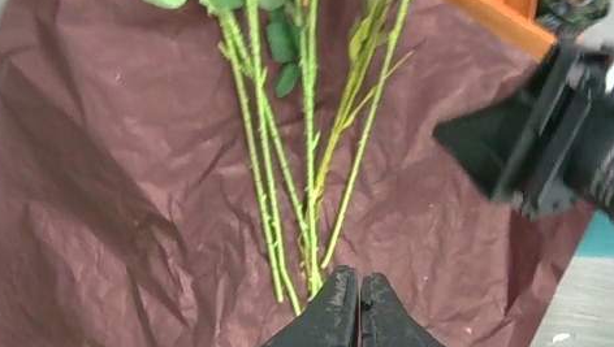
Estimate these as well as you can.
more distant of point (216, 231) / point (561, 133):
point (216, 231)
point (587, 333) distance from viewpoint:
0.696 m
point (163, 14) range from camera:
0.443 m
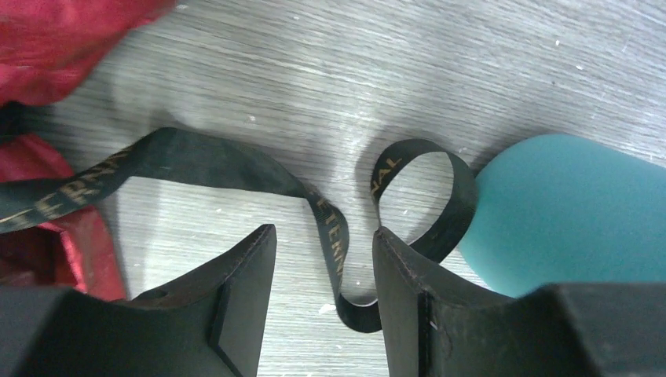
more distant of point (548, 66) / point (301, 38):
point (548, 66)
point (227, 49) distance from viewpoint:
0.151 m
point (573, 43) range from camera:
0.179 m
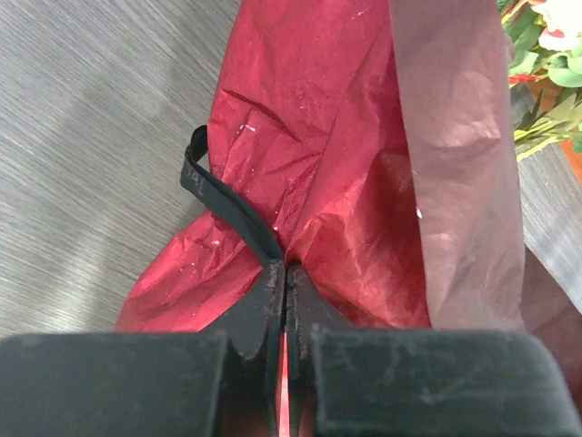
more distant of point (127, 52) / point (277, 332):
point (127, 52)
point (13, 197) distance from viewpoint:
0.240 m
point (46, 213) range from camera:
0.251 m
